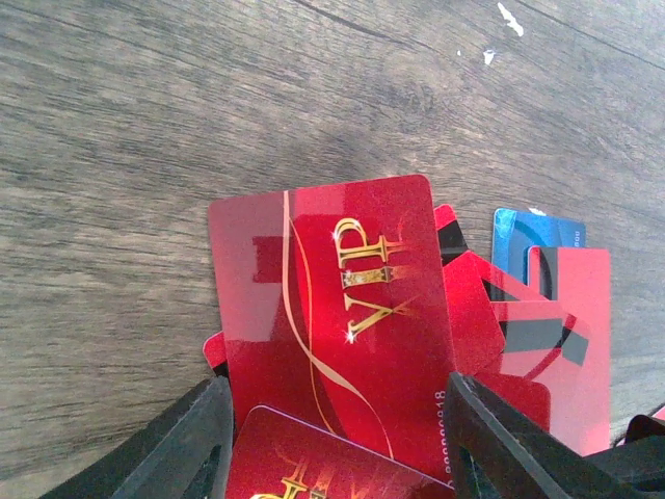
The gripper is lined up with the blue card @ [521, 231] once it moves 0.066 meters to the right and 0.017 meters up.
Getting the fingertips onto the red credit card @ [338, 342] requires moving 0.000 meters to the left, 0.011 meters up and 0.007 meters forward.
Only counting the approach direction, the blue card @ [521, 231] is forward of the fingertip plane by 0.066 meters.
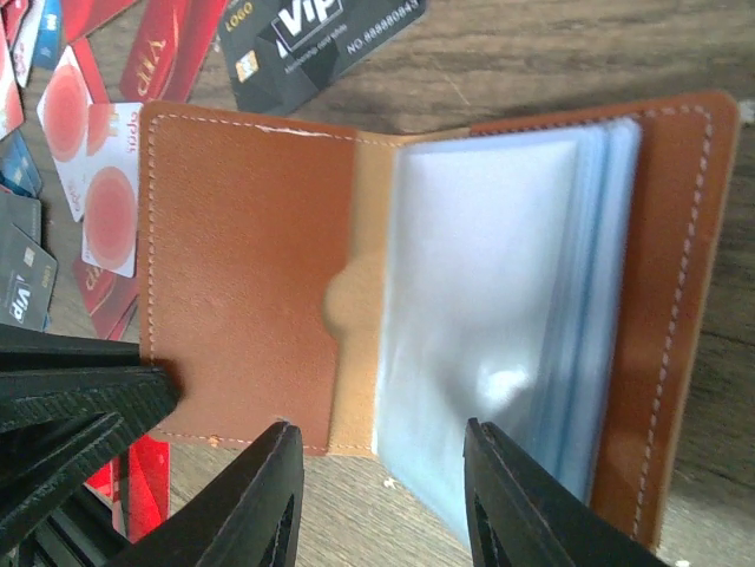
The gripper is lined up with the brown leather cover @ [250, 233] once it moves 0.037 meters to the left and 0.029 meters up.
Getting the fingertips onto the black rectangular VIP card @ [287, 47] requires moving 0.035 meters to the left, 0.079 meters up and 0.117 meters forward.
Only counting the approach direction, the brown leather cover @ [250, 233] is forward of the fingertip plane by 0.051 meters.
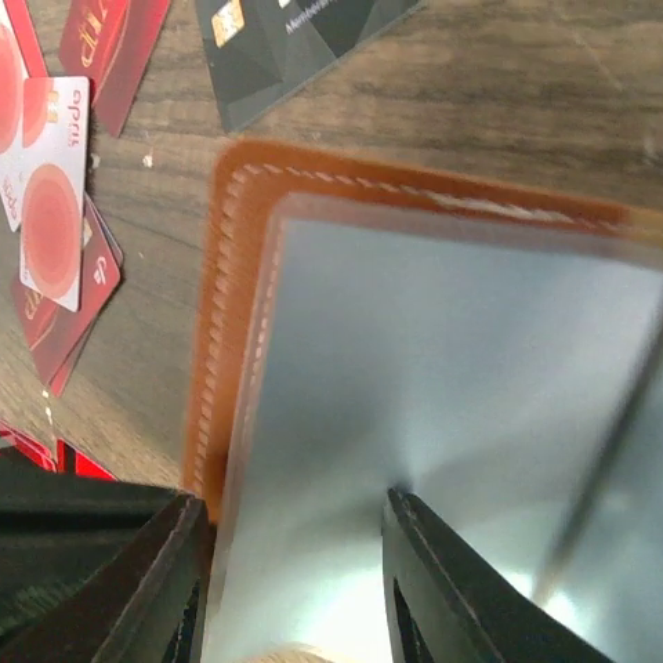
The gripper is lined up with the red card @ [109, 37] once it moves 0.062 meters to the left and 0.085 meters up.
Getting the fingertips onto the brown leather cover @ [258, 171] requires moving 0.005 meters to the left, 0.060 meters up and 0.004 meters forward.
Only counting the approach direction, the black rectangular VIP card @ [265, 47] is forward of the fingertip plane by 0.077 meters.
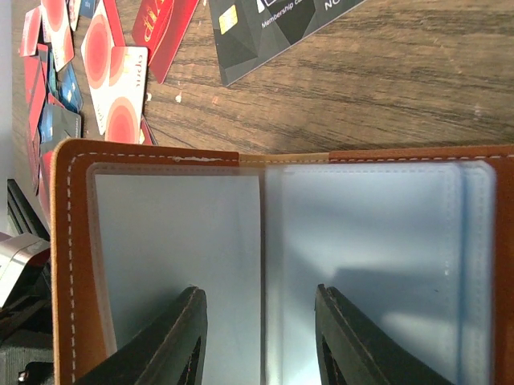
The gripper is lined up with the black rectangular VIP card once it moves 0.003 meters to the left and 0.078 meters up.
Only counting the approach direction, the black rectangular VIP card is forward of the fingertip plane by 0.071 meters.
